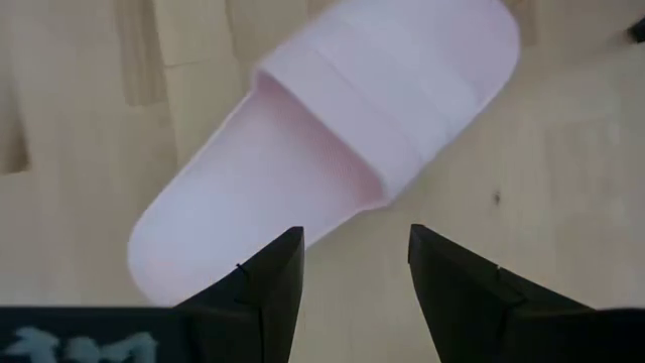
the pink slide near x=377, y=84 z distance from camera:
6.2 inches
Cam-frame gripper up/down to face the pink slide near x=377, y=84:
Up
the pink slide near x=377, y=84 L-R distance from jaws:
Right by 0.6 inches
